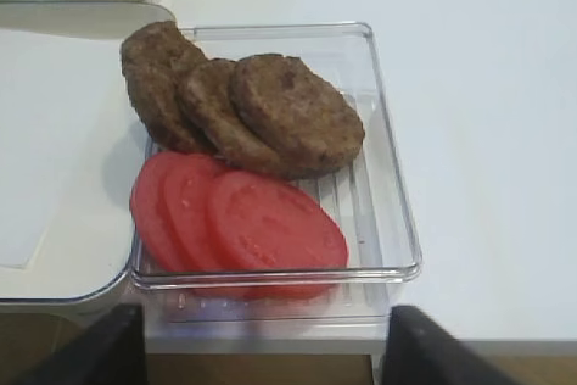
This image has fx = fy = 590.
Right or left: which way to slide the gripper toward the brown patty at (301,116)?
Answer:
right
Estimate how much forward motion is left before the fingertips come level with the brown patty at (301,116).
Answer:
0.229 meters
